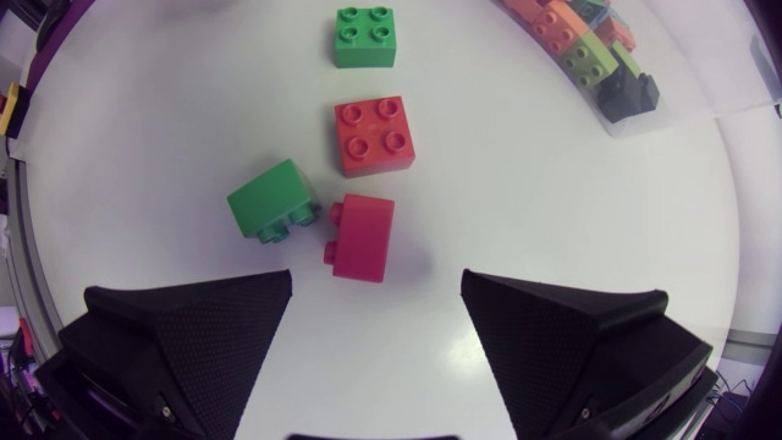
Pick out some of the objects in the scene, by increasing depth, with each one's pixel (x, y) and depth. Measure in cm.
green toy brick: [264, 208]; 10.2 cm
red toy brick: [364, 224]; 10.4 cm
red toy brick: [374, 136]; 11.9 cm
green toy brick: [364, 37]; 12.5 cm
green toy brick: [588, 61]; 12.7 cm
orange toy brick: [557, 27]; 12.8 cm

